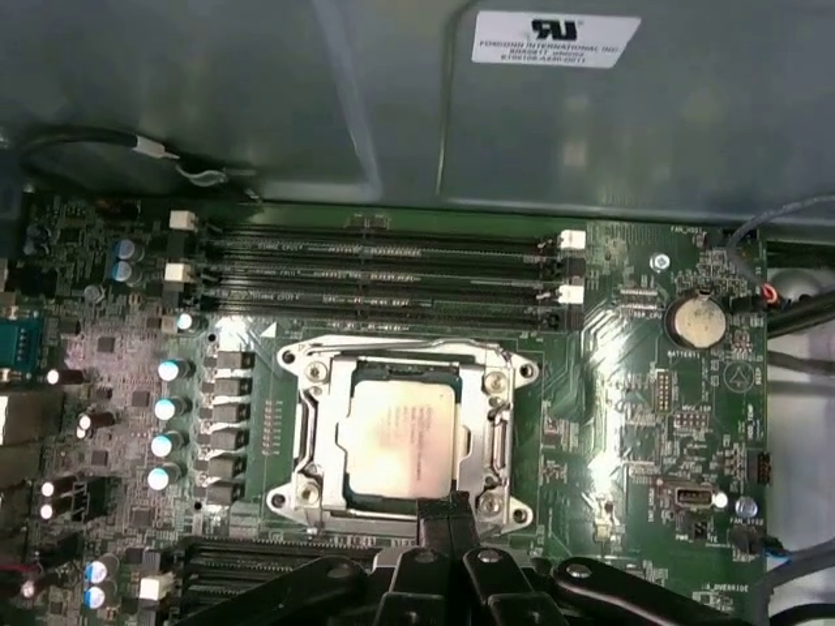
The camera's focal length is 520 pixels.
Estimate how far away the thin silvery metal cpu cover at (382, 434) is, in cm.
19.8
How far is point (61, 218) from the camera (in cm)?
21.2
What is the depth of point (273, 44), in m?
0.109
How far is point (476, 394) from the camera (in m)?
0.197
